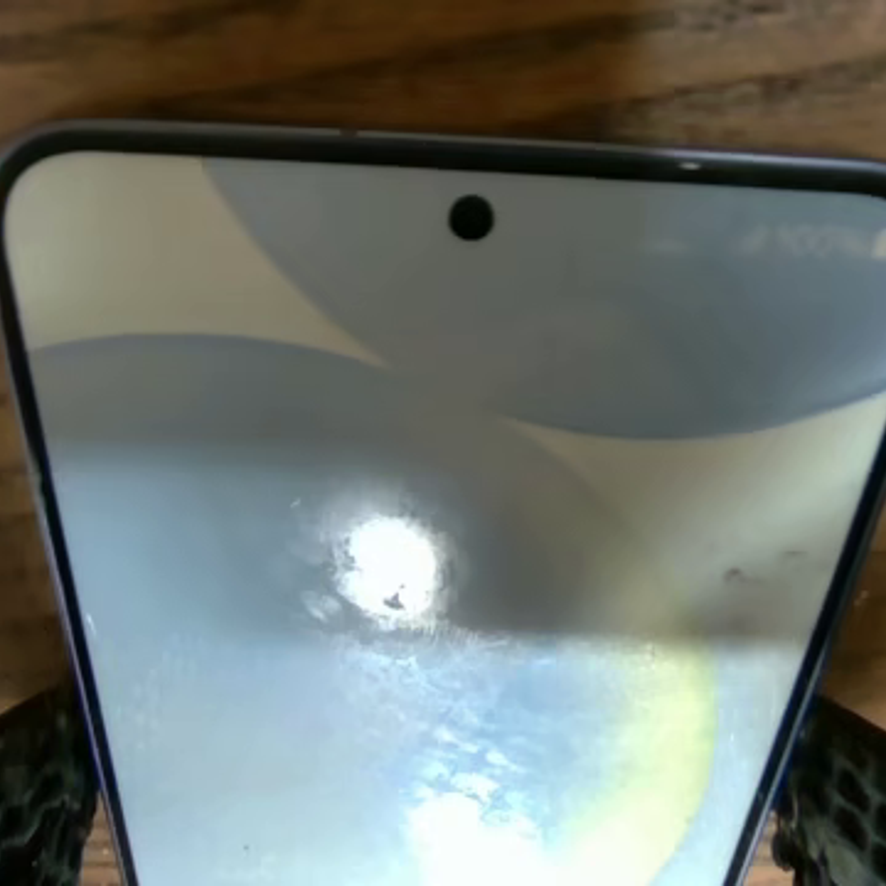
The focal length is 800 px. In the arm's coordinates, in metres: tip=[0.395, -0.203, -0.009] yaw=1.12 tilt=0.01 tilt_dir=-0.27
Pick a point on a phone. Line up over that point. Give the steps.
Phone: pixel (468, 392)
Where the gripper would land: (431, 728)
Offset right in the image ≈ 0.003 m
Offset up in the image ≈ 0.046 m
Image right, in the arm's axes = (cos(yaw), sin(yaw)) = (cos(1.12), sin(1.12)) = (0.436, 0.900)
Image up, in the arm's axes = (-sin(yaw), cos(yaw)) = (-0.900, 0.436)
Move = offset right × image right + offset up × image up = 0.003 × (0.436, 0.900) + 0.046 × (-0.900, 0.436) = (-0.040, 0.023) m
Target = tip + move = (0.395, -0.203) + (-0.040, 0.023) = (0.355, -0.180) m
Length of the move = √((-0.040)² + 0.023²) = 0.046 m
Already lined up (within 0.02 m)? 0.046 ≥ 0.02, so no
